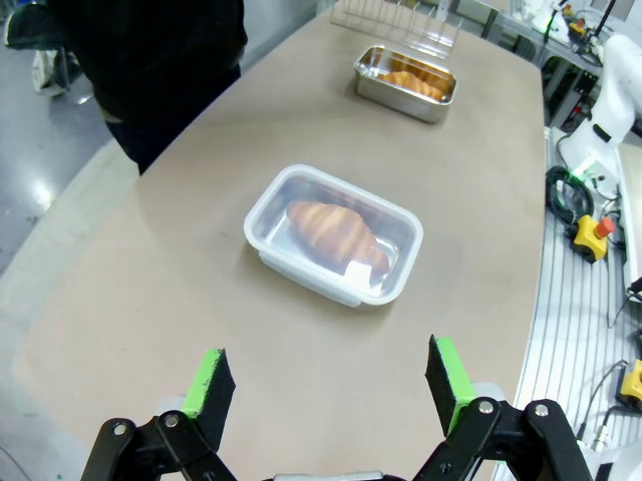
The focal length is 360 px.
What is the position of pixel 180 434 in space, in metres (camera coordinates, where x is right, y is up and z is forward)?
(-0.042, -0.050, 0.089)

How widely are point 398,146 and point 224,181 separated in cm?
29.2

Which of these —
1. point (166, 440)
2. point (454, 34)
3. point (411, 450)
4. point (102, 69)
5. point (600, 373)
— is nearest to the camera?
point (166, 440)

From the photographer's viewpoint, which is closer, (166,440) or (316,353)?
(166,440)

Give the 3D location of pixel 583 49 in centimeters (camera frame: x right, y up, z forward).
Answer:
(137.6, 113.4, 137.1)

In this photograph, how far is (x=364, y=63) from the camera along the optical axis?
64.2cm

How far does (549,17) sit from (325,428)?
7.106 ft

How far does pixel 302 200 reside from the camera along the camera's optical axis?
1.671 ft

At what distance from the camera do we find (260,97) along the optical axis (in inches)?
23.58

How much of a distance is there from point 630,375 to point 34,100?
327.7 cm

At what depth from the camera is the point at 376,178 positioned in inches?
21.33

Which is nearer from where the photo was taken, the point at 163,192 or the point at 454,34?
the point at 163,192

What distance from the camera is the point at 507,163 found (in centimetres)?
61.2

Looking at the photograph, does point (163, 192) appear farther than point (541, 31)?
No

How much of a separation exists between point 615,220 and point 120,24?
3.776 ft

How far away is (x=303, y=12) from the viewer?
241.5 cm

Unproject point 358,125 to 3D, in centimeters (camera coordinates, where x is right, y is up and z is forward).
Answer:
(5.2, 23.1, 59.6)

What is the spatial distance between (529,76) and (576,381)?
2.620ft

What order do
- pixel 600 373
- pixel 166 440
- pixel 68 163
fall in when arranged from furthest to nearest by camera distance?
1. pixel 68 163
2. pixel 600 373
3. pixel 166 440

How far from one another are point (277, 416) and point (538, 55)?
2065 millimetres

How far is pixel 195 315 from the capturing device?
0.406 metres

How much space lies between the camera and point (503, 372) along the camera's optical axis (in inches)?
16.61

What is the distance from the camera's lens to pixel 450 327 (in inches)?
17.46
